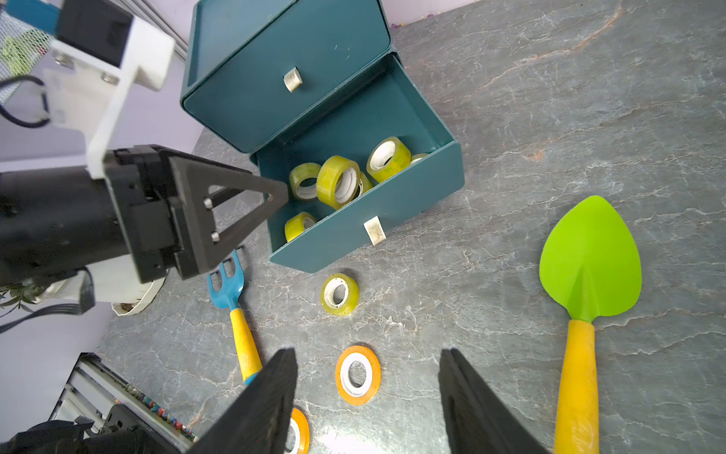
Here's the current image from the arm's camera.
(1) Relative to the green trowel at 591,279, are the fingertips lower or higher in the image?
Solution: lower
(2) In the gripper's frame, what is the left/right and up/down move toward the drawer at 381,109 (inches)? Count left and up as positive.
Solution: -0.7, 2.5
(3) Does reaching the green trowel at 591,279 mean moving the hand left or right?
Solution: right
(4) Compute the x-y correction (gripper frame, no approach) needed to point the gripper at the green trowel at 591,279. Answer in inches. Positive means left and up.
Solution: -8.1, -2.4
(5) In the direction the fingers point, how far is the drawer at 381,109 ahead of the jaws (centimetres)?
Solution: 25.7
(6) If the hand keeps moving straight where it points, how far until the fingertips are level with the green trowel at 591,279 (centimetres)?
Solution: 12.4
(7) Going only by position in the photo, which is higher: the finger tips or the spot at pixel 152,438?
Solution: the finger tips
